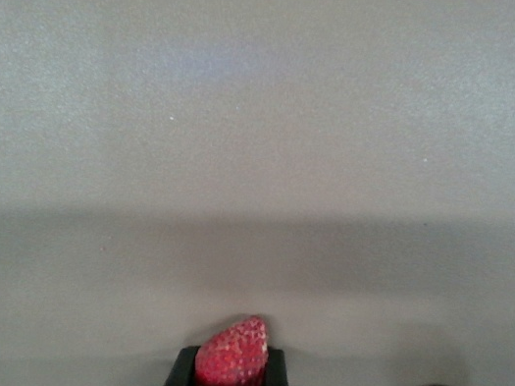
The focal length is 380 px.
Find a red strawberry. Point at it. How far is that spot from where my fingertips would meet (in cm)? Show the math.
Where the fingertips would meet: pixel (233, 372), depth ≈ 16.4 cm
Red strawberry: pixel (231, 372), depth ≈ 13.6 cm
Ahead = object depth − fingertip depth = 13.6 − 16.4 = -2.8 cm
Right of the fingertips ≈ 0.1 cm
Down from the fingertips ≈ -1.0 cm
Straight-line distance = √(ahead² + right² + down²) = √((-2.8)² + 0.1² + (-1.0)²) = 3.0 cm
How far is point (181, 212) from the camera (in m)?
0.15
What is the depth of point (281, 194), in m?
0.15
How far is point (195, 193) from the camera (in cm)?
14.5
